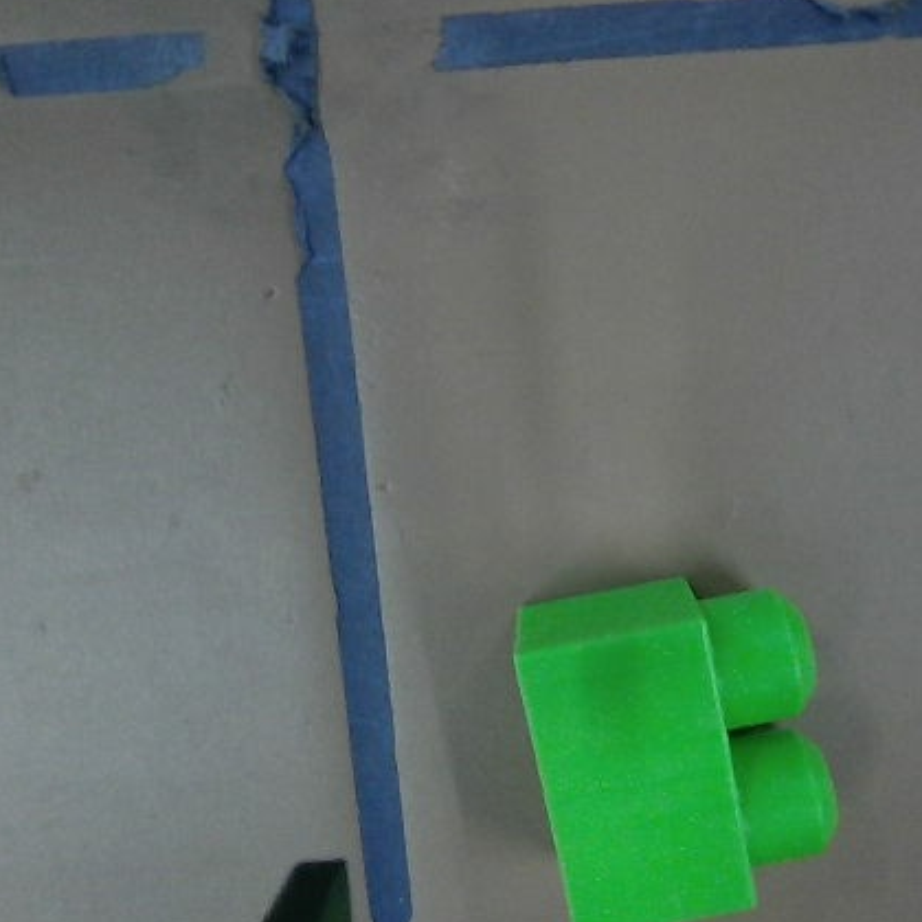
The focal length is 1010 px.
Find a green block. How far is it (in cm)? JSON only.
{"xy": [653, 778], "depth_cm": 19.7}
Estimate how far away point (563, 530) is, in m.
0.219
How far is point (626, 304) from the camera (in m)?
0.209
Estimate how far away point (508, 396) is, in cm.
21.3
